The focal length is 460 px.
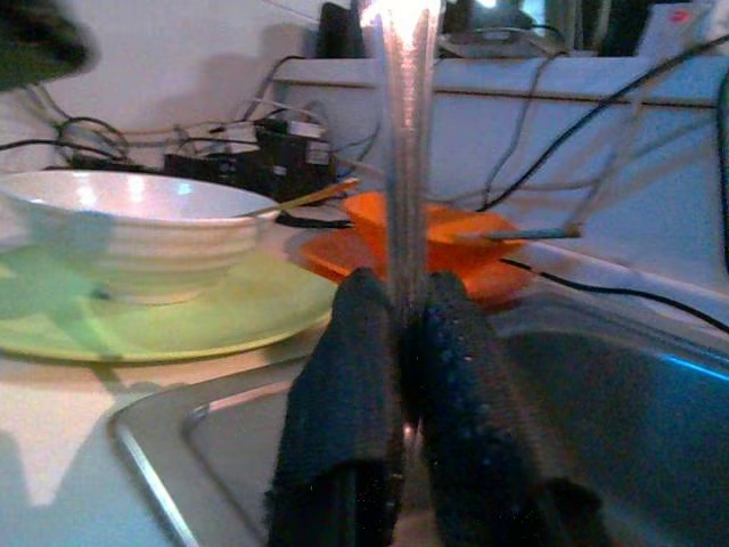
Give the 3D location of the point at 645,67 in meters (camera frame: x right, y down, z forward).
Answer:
(0.255, -0.185, 0.410)

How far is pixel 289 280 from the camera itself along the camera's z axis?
0.337 meters

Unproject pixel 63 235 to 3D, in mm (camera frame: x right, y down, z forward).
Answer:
(-158, -20, 242)

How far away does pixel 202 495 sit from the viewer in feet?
0.502

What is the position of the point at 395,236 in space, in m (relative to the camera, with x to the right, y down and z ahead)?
(0.006, -0.006, 0.080)

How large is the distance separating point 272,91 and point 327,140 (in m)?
0.193

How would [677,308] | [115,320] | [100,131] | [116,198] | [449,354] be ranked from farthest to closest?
[100,131]
[677,308]
[116,198]
[115,320]
[449,354]

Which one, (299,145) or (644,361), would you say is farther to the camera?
(299,145)

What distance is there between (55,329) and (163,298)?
5.7cm

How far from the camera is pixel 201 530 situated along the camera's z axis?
0.458 feet

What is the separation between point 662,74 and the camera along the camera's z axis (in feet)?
1.309

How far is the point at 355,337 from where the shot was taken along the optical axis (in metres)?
0.069

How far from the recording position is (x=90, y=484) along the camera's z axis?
0.153 meters

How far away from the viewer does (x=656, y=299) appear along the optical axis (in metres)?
0.433

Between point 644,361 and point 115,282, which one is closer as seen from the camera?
point 115,282

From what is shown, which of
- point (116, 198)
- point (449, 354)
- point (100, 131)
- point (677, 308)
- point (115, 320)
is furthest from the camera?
point (100, 131)

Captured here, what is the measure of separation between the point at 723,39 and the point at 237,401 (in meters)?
0.475

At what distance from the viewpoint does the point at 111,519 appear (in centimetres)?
14.1

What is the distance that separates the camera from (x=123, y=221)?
0.753 ft

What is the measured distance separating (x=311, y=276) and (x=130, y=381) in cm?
16.3

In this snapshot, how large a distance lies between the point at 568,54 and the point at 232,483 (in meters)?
0.516

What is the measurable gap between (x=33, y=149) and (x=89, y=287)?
48.4 centimetres

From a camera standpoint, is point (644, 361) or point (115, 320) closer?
point (115, 320)
